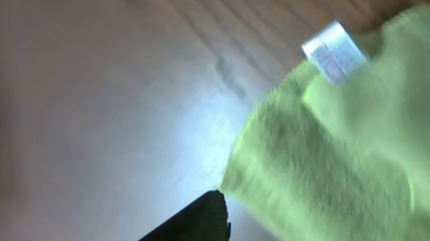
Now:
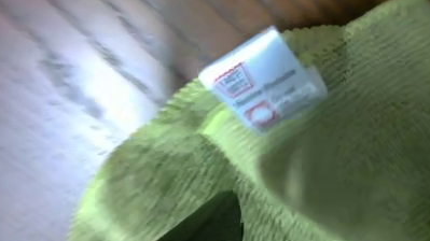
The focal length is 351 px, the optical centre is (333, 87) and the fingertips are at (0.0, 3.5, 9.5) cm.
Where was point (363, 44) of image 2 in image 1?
[394, 37]
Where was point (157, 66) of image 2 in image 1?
[278, 65]
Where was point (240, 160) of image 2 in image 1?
[324, 112]
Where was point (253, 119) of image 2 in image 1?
[330, 75]
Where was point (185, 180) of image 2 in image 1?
[292, 130]
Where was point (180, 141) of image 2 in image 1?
[289, 106]
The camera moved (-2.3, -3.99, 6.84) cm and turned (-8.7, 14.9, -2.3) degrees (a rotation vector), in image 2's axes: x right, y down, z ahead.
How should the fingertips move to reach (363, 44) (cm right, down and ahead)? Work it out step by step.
Match in image 1: (394, 37)
Lens distortion: small
With the camera's turn undone = (394, 37) rotated by (8.7, -14.9, 2.3) degrees = (305, -18)
Parallax in y = -18 - 44 = -62 px
Pixels from centre = -18 - 87 = -105 px
Depth = (focal length × move down - pixels from centre × move ahead) / parallax = (351 × (-3.99) - (-105) × 6.84) / (-62) = (-1400.49 - (-718.2)) / (-62) = -682.29 / (-62) = 11.0 cm
Right of the camera = (x - centre x) × depth / focal length = (363 - 333) × 11.0 / 351 = 0.9 cm
Down from the camera = (y - centre y) × depth / focal length = (44 - 87) × 11.0 / 351 = -1.3 cm
From the fingertips = (right, down, depth) - fingertips = (0.9, -1.3, 11.0) - (0.0, 3.5, 9.5) = (0.9, -4.8, 1.5) cm
Between the fingers? no
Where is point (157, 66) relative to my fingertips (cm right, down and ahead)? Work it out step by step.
Match in image 1: (278, 65)
Lens distortion: small
With the camera's turn undone = (278, 65) rotated by (8.7, -14.9, 2.3) degrees = (178, 2)
Parallax in y = 2 - 66 = -64 px
Pixels from centre = 2 - 87 = -85 px
Depth = (focal length × move down - pixels from centre × move ahead) / parallax = (351 × (-3.99) - (-85) × 6.84) / (-64) = (-1400.49 - (-581.4)) / (-64) = -819.09 / (-64) = 12.8 cm
Right of the camera = (x - centre x) × depth / focal length = (157 - 333) × 12.8 / 351 = -6.4 cm
Down from the camera = (y - centre y) × depth / focal length = (66 - 87) × 12.8 / 351 = -0.8 cm
From the fingertips = (right, down, depth) - fingertips = (-6.4, -0.8, 12.8) - (0.0, 3.5, 9.5) = (-6.4, -4.3, 3.3) cm
Between the fingers? no
